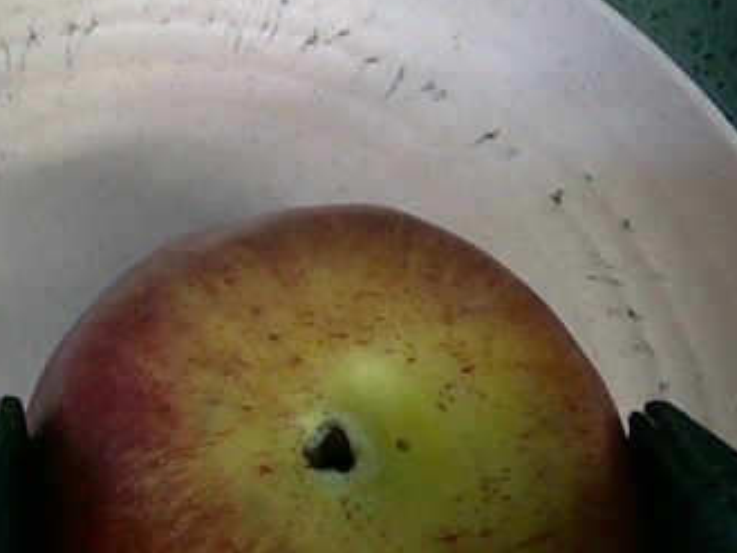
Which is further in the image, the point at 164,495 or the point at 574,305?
the point at 574,305

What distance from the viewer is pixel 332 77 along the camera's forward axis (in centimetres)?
18.0

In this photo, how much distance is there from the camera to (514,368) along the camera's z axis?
9.8 centimetres

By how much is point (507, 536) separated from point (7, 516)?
0.05 m

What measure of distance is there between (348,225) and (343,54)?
3.36 inches

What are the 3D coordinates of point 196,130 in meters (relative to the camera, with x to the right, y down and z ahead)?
(-0.034, -0.028, 0.171)

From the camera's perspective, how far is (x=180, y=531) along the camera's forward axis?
0.271 feet

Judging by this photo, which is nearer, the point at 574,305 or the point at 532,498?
the point at 532,498

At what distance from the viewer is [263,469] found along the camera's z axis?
0.280 ft

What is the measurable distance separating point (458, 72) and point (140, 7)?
0.07 meters

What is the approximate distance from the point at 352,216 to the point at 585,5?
87 mm

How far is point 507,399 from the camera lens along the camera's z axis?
0.315 ft

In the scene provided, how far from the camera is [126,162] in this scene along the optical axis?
0.545 ft

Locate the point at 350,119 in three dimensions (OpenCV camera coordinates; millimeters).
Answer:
(-4, -31, 179)

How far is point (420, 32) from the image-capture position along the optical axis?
0.591 feet

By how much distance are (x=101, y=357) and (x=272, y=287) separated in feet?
0.07

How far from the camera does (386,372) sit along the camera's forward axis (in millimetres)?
93

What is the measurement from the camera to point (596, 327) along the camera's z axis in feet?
0.58

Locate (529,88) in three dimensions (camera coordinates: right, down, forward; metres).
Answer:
(0.031, -0.037, 0.179)

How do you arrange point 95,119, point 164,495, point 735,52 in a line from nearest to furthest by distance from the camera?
point 164,495, point 95,119, point 735,52

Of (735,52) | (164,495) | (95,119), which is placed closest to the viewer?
(164,495)

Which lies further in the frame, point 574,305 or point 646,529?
point 574,305

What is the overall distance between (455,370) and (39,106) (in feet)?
0.35
